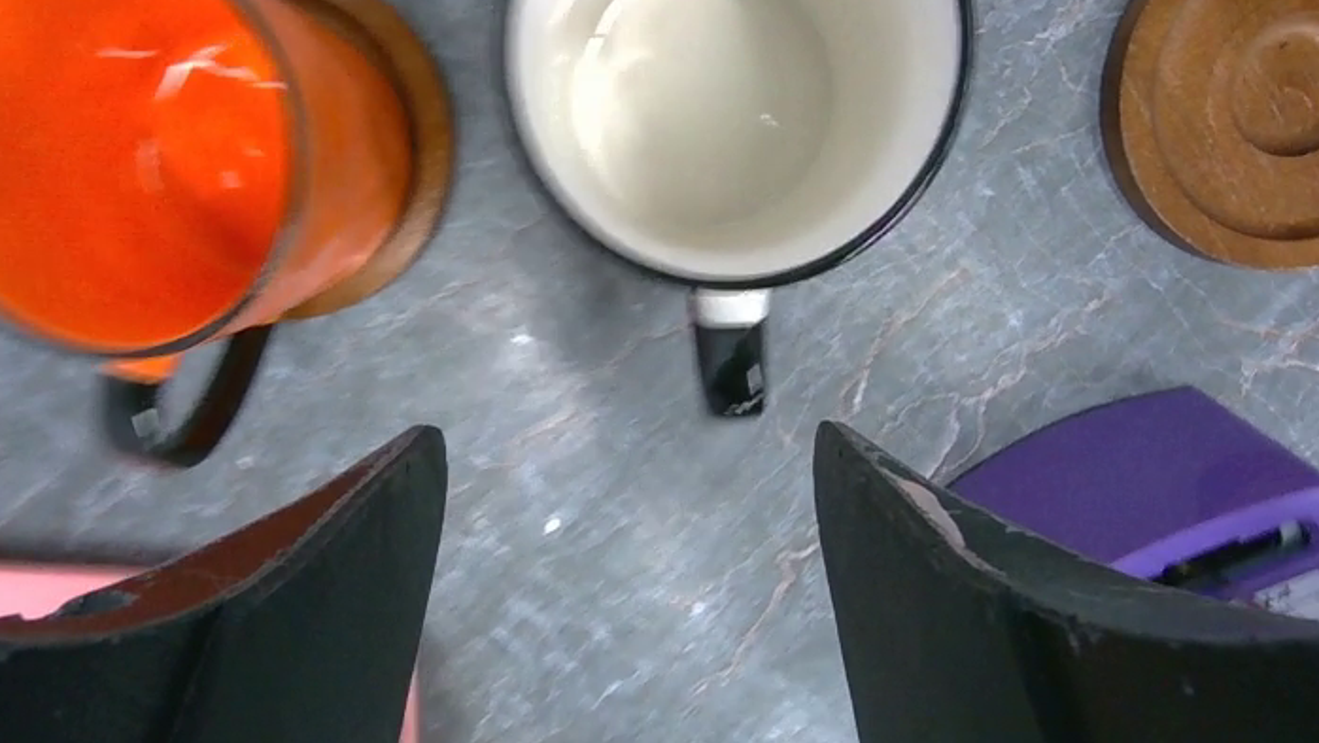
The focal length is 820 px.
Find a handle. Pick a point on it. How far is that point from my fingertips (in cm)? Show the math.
Where the fingertips would meet: pixel (625, 443), depth ~ 14.9 cm
Handle: pixel (732, 348), depth ~ 17.2 cm
Ahead = object depth - fingertip depth = 17.2 - 14.9 = 2.3 cm
Right of the fingertips ~ 2.2 cm
Down from the fingertips ~ -1.7 cm
Total distance = sqrt(ahead**2 + right**2 + down**2) = sqrt(2.3**2 + 2.2**2 + (-1.7)**2) = 3.6 cm
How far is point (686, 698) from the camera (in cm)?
29.0
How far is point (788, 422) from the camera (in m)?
0.270
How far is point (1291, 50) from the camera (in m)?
0.240
